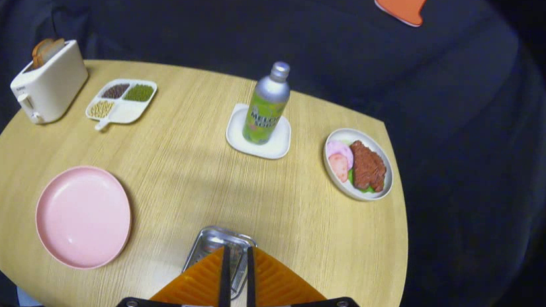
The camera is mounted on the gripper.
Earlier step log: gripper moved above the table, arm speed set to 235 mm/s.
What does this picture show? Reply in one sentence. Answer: It shows a light wooden table seen from a gripper's camera, with several dishes, food items and a drink on it against a dark background.
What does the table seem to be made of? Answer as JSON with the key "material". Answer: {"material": "wood"}
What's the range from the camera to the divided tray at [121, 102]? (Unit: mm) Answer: 416 mm
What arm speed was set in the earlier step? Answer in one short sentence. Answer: The arm speed was set to 235 mm/s.
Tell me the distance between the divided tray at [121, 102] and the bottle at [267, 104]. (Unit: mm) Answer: 361 mm
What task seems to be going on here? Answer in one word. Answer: Grasping
